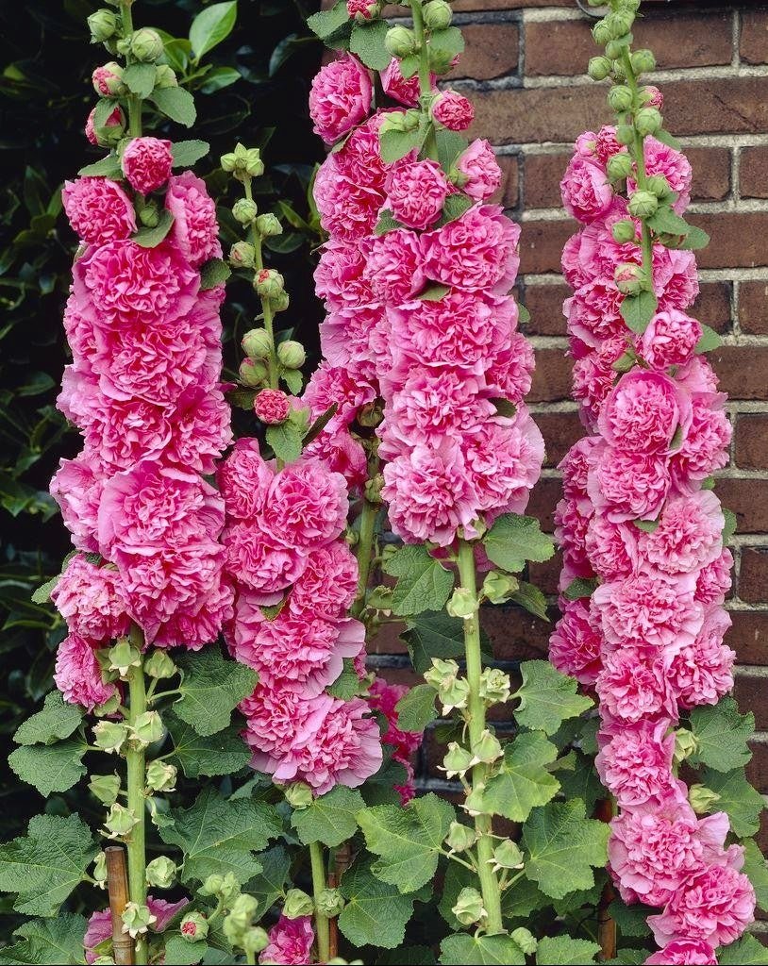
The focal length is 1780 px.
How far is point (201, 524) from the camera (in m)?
1.531
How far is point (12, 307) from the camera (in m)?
2.158
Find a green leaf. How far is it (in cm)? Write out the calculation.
Pixel: (221, 836)
Endpoints: (165, 841), (281, 828)
Span in pixels = √((281 − 165)² + (841 − 828)²) = 117 px
True span ≈ 10.3 cm
Distance from the camera = focal length × true span ÷ span in pixels = 1780 × 10.3 ÷ 117 = 156.7 cm
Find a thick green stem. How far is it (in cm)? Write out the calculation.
Pixel: (474, 737)
Endpoints: (465, 540), (491, 931)
Span in pixels = √((491 − 465)² + (931 − 540)²) = 392 px
True span ≈ 33.6 cm
Distance from the camera = focal length × true span ÷ span in pixels = 1780 × 33.6 ÷ 392 = 152.6 cm
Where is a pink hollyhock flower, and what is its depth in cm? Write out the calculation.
Pixel: (708, 908)
Endpoints: (653, 932), (753, 889)
Span in pixels = √((753 − 653)² + (932 − 889)²) = 109 px
True span ≈ 9.3 cm
Distance from the camera = focal length × true span ÷ span in pixels = 1780 × 9.3 ÷ 109 = 151.9 cm
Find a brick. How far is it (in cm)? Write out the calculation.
Pixel: (645, 31)
Endpoints: (525, 48), (730, 37)
Span in pixels = √((730 − 525)² + (48 − 37)²) = 205 px
True span ≈ 22.0 cm
Distance from the camera = focal length × true span ÷ span in pixels = 1780 × 22.0 ÷ 205 = 191.0 cm
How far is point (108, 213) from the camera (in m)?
1.487
